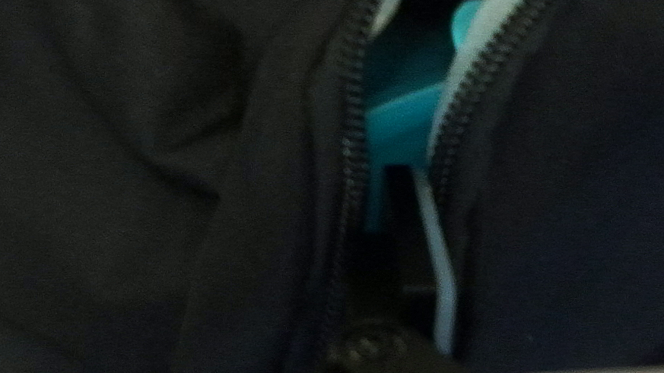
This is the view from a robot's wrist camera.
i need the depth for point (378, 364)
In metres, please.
About 0.10 metres
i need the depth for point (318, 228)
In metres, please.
About 0.14 metres
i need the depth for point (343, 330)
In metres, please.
About 0.11 metres
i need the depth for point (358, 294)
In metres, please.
About 0.12 metres
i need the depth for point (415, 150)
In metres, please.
About 0.15 metres
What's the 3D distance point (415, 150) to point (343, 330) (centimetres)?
About 6 centimetres
